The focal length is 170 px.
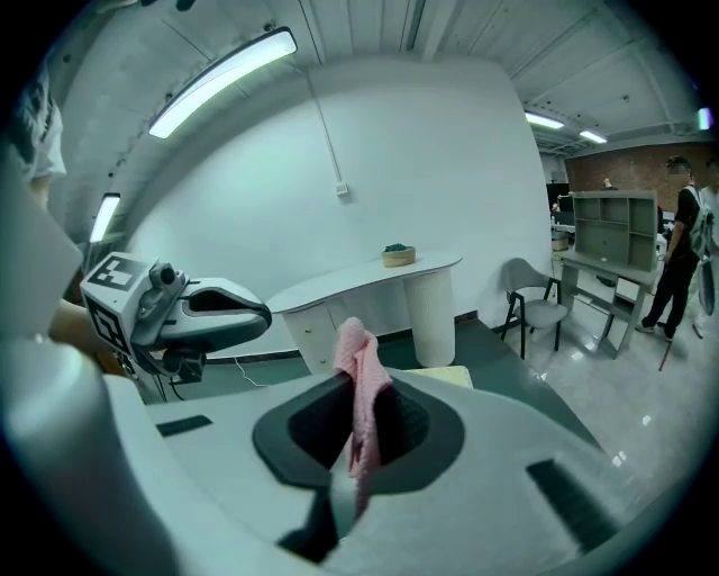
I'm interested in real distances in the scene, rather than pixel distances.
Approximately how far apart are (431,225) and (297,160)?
3.796ft

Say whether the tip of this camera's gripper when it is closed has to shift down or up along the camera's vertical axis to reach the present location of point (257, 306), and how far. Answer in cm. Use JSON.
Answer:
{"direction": "up", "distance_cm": 2.9}

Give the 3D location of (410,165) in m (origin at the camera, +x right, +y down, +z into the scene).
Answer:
(0.360, -0.854, 1.085)

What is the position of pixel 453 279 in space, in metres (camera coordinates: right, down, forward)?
(0.769, -0.015, 1.323)

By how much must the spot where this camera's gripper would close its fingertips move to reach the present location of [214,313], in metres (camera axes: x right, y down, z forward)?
(-0.129, -0.024, 0.019)

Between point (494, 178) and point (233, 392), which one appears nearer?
point (494, 178)

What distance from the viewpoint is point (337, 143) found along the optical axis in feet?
3.46

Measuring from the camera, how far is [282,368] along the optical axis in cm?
145.1

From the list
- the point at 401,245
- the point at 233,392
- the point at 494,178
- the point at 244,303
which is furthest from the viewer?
the point at 233,392

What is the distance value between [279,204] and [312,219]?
1.027 ft

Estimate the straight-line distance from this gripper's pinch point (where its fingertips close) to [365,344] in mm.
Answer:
15

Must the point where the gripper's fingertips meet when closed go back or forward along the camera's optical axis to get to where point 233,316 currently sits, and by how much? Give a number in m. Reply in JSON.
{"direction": "forward", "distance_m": 0.025}

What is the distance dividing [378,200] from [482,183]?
0.88 metres

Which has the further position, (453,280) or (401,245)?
(453,280)

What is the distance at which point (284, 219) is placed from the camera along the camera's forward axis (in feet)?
4.02

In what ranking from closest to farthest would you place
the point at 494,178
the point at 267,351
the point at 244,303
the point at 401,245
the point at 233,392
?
the point at 244,303 < the point at 401,245 < the point at 494,178 < the point at 233,392 < the point at 267,351

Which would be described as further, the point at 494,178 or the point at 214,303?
the point at 494,178

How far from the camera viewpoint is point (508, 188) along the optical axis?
106.8 cm

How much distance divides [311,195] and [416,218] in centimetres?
81.0

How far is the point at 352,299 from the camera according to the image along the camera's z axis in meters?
1.39

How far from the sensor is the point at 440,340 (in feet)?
3.18

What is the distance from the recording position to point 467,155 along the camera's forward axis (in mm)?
1023

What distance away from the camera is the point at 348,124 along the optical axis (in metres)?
1.01

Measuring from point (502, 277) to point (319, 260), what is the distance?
163.7 cm

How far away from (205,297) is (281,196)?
4.343 feet

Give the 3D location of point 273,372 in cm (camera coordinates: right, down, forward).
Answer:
(-85.4, 88.5, 141.0)

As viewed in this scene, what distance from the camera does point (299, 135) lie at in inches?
40.73
